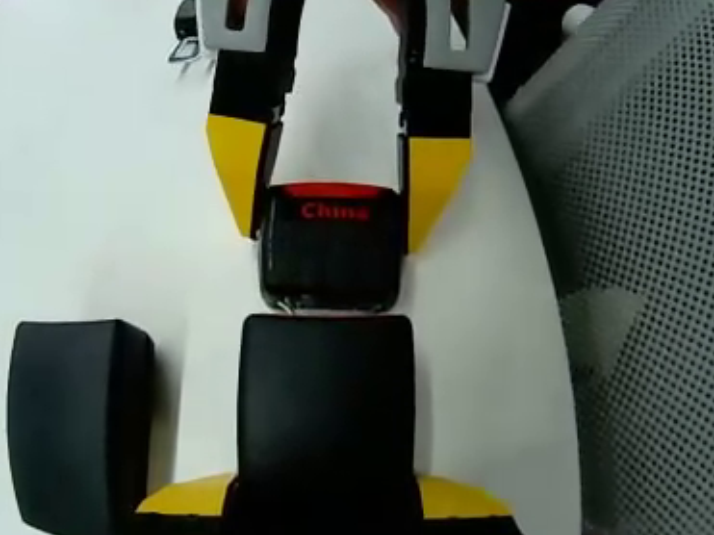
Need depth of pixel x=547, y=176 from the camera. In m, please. 0.20 meters
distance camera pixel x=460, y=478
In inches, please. 5 inches
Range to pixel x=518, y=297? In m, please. 0.16 meters
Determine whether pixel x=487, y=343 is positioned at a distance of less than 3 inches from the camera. Nope
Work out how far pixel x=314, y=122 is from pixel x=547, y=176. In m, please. 0.12 meters
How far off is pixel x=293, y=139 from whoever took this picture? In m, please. 0.19 meters
